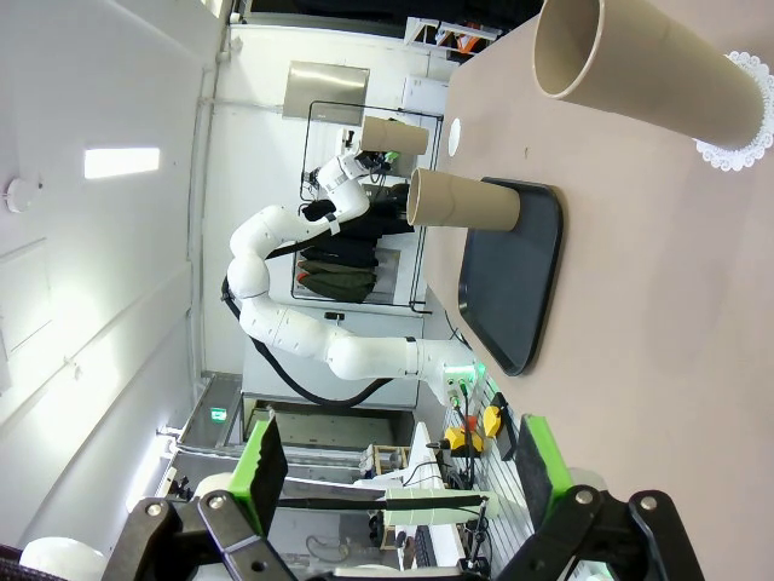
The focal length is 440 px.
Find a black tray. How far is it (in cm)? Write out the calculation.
Position in the image: (509, 266)
Edges: (491, 354), (526, 183)
Size in the image = √((526 - 491)² + (354 - 183)²) = 175 px
Actual size ≈ 26.6 cm
Distance = focal length · actual size / size in the image = 440 · 26.6 / 175 = 66.9 cm
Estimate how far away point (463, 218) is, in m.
0.619
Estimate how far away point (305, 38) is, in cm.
373.2
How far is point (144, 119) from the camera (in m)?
2.615
